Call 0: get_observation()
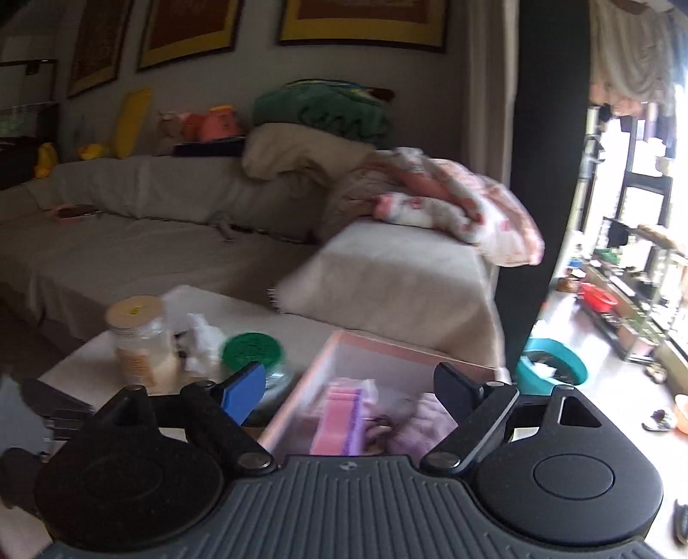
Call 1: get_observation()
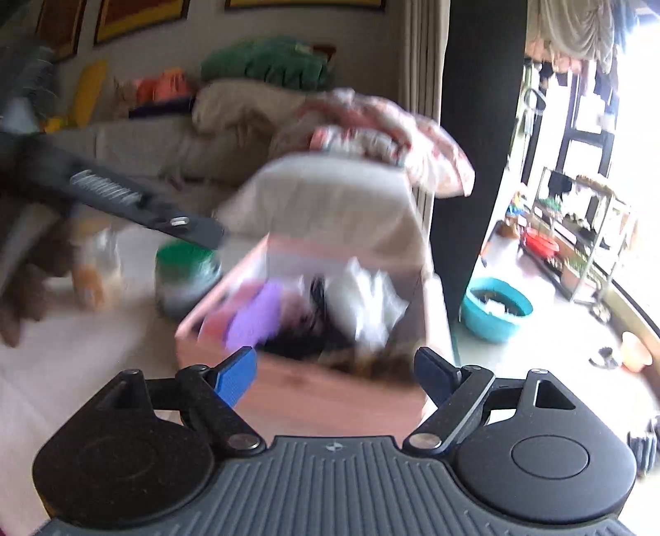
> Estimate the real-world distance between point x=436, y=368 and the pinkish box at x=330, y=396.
I get 12.3 cm.
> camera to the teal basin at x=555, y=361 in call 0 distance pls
I'd say 125.3 cm.
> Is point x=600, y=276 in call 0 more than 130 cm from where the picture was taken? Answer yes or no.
Yes
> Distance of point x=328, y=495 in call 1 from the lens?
4.3 cm or so.
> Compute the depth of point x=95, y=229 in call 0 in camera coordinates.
Depth: 101.5 cm.
